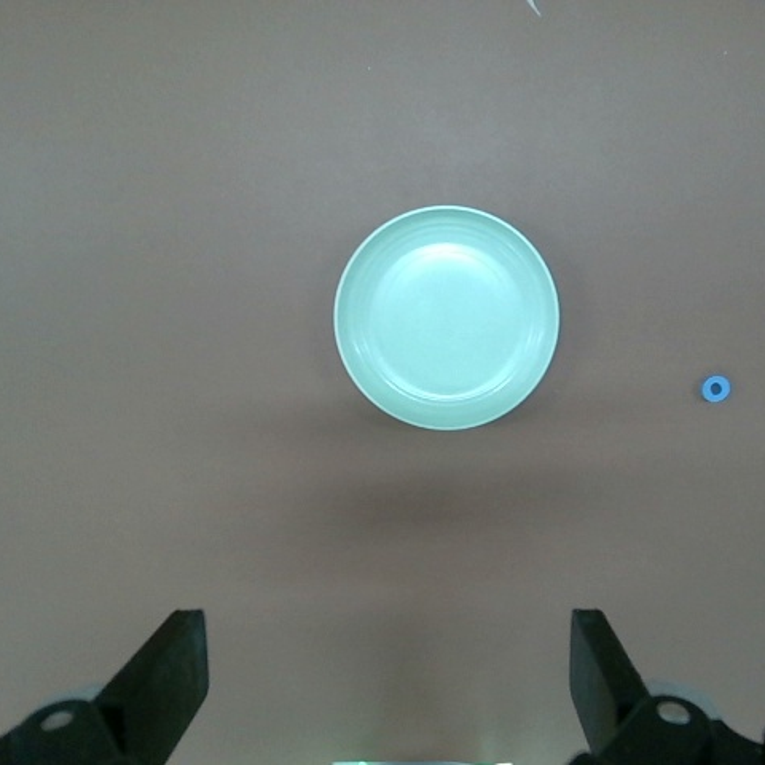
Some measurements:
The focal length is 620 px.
the 3d offset from hand to the green plate near [447, 319] in hand frame
I need it in inches. Count right and down and forward as positive.
=> (+1.0, -3.6, +16.0)
